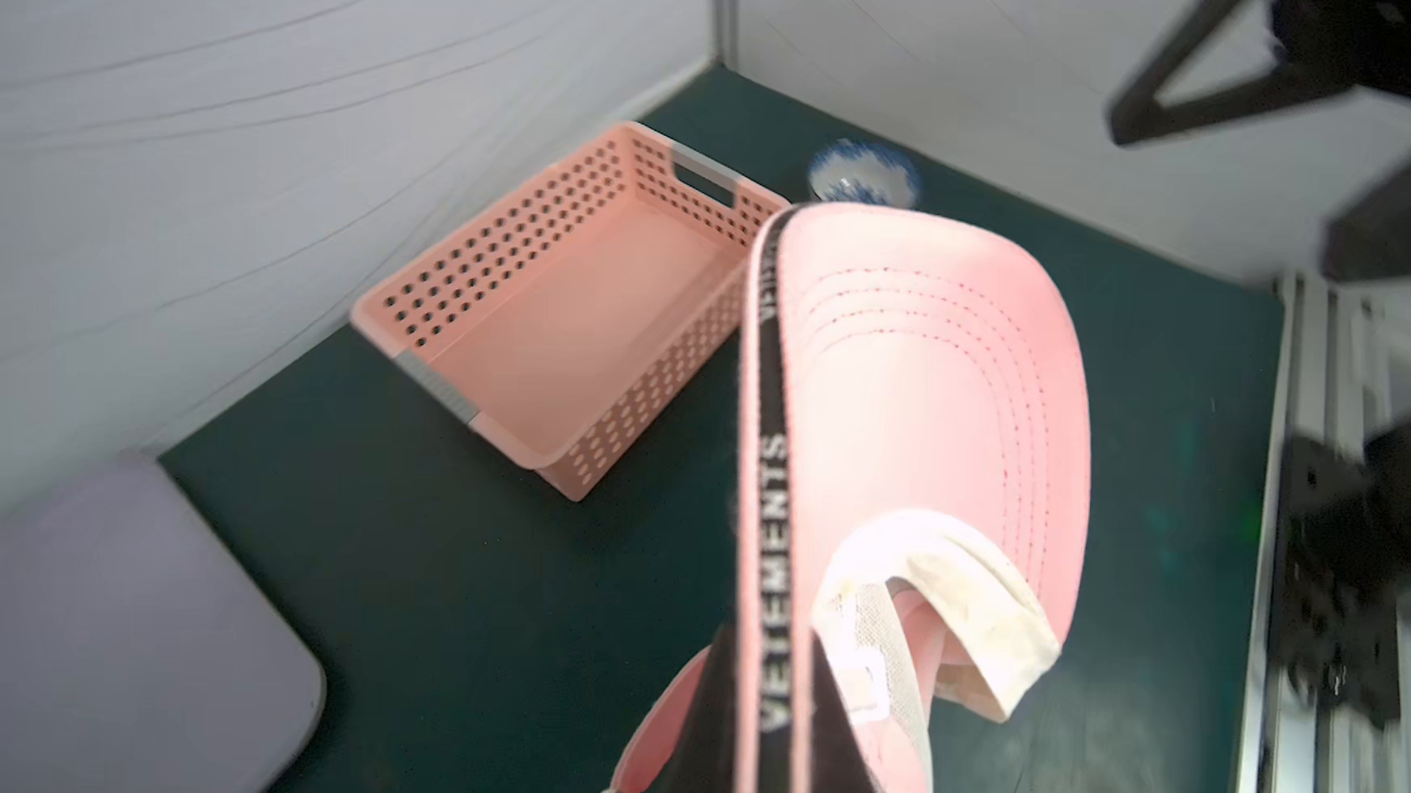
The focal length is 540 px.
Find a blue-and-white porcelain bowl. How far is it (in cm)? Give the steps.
Location: (854, 171)
Opposite edges: (809, 167), (919, 178)
Size in pixels = sqrt((919 - 809)^2 + (178 - 167)^2) = 111 px
Real size ≈ 11.5 cm
Depth = focal length * real size / size in pixels = 540 * 11.5 / 111 = 55.9 cm
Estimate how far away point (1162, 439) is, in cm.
45.9
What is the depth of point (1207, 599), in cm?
38.7
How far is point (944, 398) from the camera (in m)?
0.135
